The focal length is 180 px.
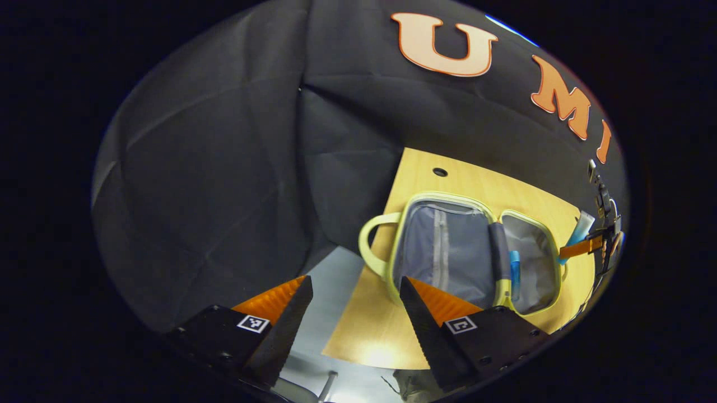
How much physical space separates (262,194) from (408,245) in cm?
47.2

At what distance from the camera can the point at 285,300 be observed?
0.09m

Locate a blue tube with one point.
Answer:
(514, 275)

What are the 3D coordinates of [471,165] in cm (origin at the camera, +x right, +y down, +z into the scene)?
(48.4, -18.8, 63.6)

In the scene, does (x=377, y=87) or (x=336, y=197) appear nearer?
(x=377, y=87)

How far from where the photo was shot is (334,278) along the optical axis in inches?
39.84

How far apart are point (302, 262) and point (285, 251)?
0.20 m

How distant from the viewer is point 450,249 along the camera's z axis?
0.999ft

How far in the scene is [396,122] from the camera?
58.3cm

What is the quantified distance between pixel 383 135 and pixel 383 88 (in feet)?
0.73

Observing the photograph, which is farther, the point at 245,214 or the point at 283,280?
the point at 283,280

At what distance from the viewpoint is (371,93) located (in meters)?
0.50

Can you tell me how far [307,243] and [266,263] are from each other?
0.911 ft

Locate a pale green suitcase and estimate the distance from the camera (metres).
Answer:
(448,197), 0.399 metres

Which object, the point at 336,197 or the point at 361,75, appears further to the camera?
the point at 336,197

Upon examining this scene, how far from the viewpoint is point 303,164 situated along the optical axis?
676 mm

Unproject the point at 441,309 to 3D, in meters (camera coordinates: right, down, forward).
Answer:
(0.051, 0.072, 0.083)

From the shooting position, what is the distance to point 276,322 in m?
0.07

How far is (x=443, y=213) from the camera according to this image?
38.3 centimetres
